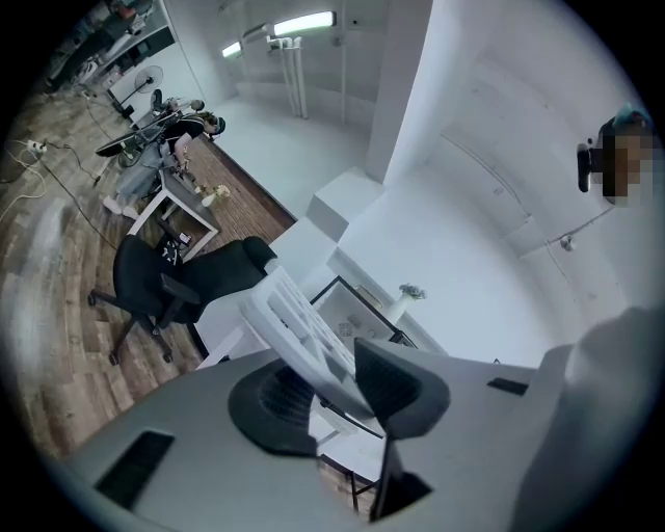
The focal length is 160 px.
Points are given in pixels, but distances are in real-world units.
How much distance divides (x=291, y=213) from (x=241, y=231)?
57.2cm

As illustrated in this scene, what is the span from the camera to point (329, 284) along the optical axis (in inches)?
30.40

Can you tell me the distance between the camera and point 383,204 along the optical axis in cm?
134.8

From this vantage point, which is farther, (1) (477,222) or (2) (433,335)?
(1) (477,222)

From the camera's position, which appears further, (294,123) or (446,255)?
(294,123)

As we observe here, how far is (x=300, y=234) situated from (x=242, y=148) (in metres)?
1.72

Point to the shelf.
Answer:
(302, 334)

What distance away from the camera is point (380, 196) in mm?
1182

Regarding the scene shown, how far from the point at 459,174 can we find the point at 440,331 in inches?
66.67

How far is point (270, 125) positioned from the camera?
6.003 ft

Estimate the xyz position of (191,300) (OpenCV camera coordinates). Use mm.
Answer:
(-636, 167, 551)

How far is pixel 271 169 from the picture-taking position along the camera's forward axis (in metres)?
1.52

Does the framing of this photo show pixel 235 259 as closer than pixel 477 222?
Yes

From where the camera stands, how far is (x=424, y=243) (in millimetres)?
1250

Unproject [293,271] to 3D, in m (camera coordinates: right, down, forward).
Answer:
(-0.295, 0.059, 1.127)

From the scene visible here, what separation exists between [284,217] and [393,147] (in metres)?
1.13

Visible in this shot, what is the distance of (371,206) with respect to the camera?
1.16 meters

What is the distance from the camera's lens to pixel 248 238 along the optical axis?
110.2 cm
